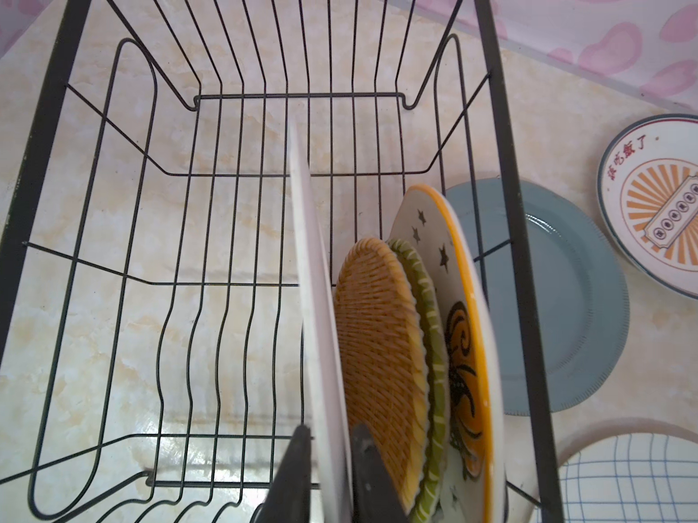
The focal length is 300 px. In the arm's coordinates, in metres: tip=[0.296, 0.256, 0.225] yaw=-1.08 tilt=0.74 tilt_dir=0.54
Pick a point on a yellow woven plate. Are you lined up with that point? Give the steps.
Yellow woven plate: pixel (381, 344)
Where the gripper would land if it went straight down: (325, 443)
Gap right in the image ~ 0.029 m
Gap up in the image ~ 0.032 m
Image right, in the arm's axes = (cos(yaw), sin(yaw)) = (cos(-1.08), sin(-1.08)) = (0.471, -0.882)
Image up, in the arm's axes = (-sin(yaw), cos(yaw)) = (0.882, 0.471)
Move = gap right * image right + gap up * image up = 0.029 * (0.471, -0.882) + 0.032 * (0.882, 0.471) = (0.042, -0.011) m
New position = tip + move = (0.296, 0.256) + (0.042, -0.011) = (0.338, 0.245) m
Length of the move = sqrt(0.042**2 + (-0.011)**2) = 0.043 m
Lined up (within 0.02 m)? 0.043 >= 0.02, so no
